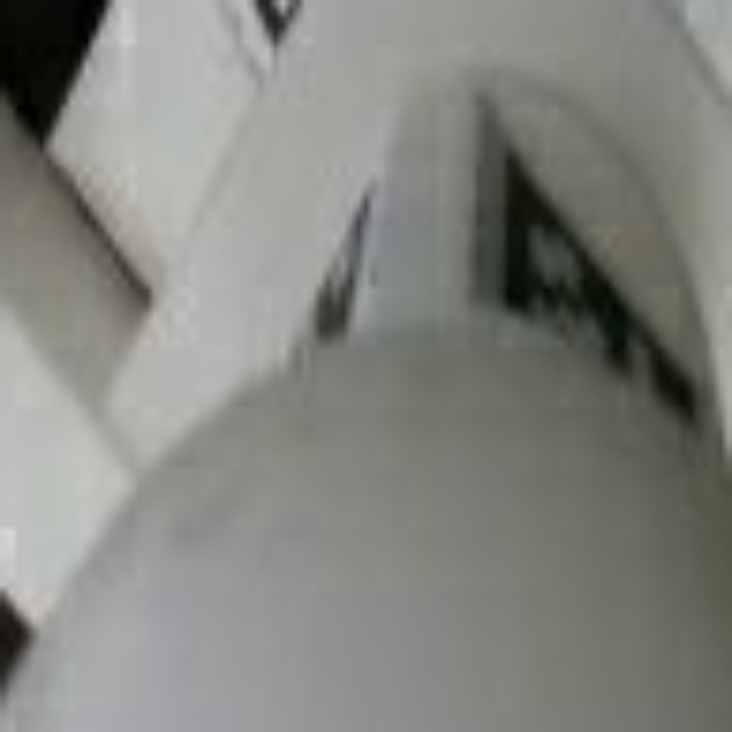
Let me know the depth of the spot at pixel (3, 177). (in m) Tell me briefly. I'd say 0.165 m.
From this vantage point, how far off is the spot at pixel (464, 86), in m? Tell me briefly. 0.112 m.
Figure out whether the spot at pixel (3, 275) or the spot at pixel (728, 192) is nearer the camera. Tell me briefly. The spot at pixel (728, 192), by the look of it.
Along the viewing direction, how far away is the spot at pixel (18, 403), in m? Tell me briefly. It's about 0.155 m away.
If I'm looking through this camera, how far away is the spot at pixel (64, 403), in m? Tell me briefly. It's roughly 0.155 m from the lens.
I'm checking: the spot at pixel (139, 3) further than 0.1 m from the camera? Yes.
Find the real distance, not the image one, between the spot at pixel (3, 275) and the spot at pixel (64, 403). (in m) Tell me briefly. Just about 0.012 m.
